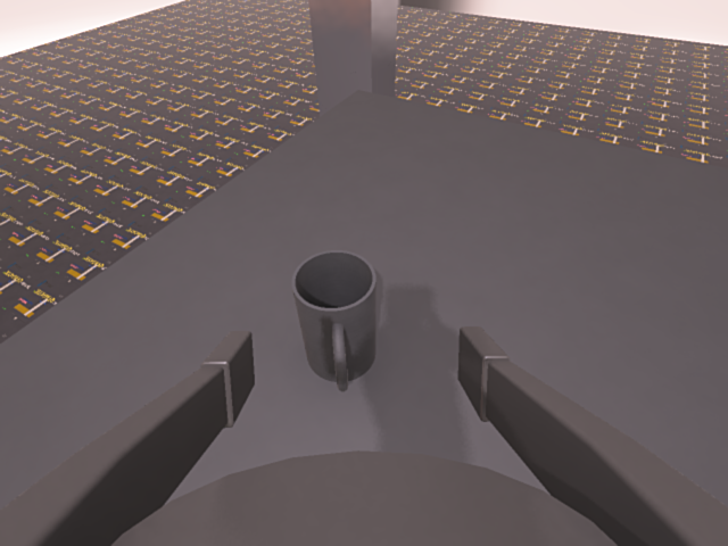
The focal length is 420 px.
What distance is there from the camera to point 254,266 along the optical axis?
21.69 inches

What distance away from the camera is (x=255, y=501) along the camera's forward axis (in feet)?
0.118

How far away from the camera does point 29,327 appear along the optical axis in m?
0.488

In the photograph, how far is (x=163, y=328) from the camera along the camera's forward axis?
0.482m

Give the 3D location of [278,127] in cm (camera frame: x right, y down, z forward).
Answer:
(-52.6, -88.9, 255.8)

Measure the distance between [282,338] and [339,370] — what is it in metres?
0.140

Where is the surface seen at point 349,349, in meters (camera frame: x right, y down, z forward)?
(-0.013, 0.072, 0.391)

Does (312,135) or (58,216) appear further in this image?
(58,216)

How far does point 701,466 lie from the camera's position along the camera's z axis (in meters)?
0.364

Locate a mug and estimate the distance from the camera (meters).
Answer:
(356, 321), 0.366 meters

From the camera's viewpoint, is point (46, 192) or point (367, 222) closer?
point (367, 222)

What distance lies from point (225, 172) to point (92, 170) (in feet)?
2.416

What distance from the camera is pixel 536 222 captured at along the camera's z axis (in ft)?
1.980

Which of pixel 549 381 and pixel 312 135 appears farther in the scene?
pixel 312 135

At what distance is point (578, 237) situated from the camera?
1.899 ft

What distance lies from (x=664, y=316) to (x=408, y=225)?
1.079ft

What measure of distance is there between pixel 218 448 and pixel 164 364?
121mm

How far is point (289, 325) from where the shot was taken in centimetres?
48.1
